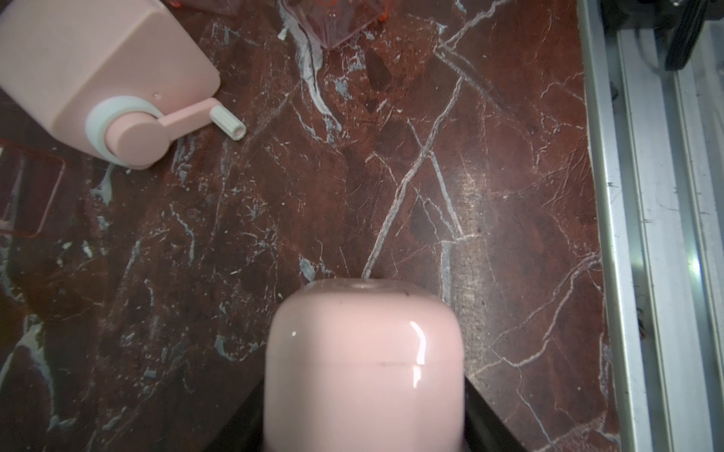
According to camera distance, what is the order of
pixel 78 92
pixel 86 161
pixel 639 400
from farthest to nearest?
pixel 86 161 > pixel 639 400 > pixel 78 92

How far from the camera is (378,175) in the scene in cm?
15.7

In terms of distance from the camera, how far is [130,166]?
148 millimetres

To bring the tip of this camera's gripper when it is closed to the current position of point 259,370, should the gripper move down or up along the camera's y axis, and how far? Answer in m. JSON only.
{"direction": "down", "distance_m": 0.027}

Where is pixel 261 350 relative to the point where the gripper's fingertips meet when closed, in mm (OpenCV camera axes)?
(-57, 18, 50)

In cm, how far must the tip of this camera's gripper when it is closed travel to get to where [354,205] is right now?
8.6

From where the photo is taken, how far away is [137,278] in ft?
0.505

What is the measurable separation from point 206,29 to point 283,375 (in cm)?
21.8

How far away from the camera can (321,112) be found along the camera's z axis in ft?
0.540

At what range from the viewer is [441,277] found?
0.147m

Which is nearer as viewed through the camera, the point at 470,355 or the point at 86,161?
the point at 470,355

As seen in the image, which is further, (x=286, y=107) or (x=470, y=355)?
(x=286, y=107)

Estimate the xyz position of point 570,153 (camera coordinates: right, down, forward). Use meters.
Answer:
(0.128, -0.041, 0.155)

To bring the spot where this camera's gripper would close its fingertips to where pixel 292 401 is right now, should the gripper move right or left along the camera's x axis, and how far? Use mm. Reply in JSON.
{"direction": "left", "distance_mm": 17}

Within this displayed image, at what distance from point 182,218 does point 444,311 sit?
164mm

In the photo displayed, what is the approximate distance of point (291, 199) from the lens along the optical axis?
157mm

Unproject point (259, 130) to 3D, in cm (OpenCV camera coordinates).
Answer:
(-6.6, -5.7, 16.5)

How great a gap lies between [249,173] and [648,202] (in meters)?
0.239

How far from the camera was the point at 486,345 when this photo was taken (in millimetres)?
141

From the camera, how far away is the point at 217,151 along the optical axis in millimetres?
164

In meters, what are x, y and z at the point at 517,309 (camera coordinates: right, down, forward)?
(0.088, 0.045, 0.143)

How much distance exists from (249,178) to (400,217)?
0.320ft

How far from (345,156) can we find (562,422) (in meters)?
0.183

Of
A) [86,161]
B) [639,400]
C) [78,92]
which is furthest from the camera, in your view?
[86,161]

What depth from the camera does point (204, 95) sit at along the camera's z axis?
162 mm

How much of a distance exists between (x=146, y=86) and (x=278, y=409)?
0.526ft

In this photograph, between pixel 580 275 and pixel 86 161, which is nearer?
pixel 580 275
